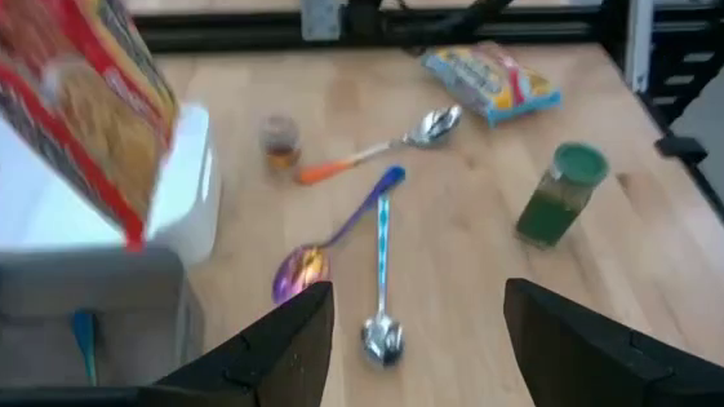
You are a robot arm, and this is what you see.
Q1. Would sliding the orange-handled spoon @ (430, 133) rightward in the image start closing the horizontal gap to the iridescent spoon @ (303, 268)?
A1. no

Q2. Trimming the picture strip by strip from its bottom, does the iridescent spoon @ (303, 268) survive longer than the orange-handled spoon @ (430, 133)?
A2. no

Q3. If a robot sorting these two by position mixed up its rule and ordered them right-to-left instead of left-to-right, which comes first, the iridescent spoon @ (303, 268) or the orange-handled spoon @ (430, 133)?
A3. the orange-handled spoon

